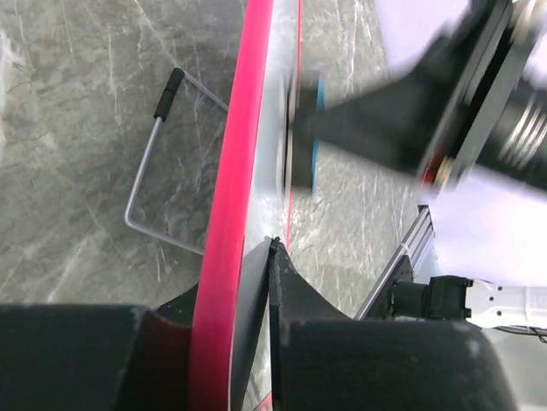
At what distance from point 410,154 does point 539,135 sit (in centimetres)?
6.8

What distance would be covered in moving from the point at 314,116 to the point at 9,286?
0.713ft

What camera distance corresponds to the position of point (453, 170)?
7.28 inches

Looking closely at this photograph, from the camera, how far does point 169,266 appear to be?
29.8cm

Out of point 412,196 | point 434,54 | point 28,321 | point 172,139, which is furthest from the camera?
point 412,196

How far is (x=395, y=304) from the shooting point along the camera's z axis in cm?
61.9

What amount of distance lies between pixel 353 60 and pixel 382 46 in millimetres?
145

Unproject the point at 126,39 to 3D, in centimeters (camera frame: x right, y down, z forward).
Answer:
(-11.9, -13.4, 27.6)

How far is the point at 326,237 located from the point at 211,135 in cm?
23.1

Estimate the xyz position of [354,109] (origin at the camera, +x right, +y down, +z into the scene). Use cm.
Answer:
(4.8, -5.7, 20.2)

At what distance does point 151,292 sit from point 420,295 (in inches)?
18.94

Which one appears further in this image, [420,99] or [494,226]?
[494,226]

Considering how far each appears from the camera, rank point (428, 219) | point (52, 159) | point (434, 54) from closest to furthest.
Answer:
point (434, 54), point (52, 159), point (428, 219)

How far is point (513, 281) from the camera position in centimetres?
79.2

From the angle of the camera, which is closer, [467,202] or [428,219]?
[467,202]

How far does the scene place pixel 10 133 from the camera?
21.7cm

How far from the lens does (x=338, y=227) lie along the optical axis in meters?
0.512

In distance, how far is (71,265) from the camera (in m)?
0.240

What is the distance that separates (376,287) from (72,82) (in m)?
0.542

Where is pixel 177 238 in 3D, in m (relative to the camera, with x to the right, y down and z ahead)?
(-0.086, 0.030, 0.305)

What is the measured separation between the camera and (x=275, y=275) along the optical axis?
0.102 metres

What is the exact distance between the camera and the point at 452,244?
0.838 metres

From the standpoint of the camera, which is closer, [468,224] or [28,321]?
[28,321]
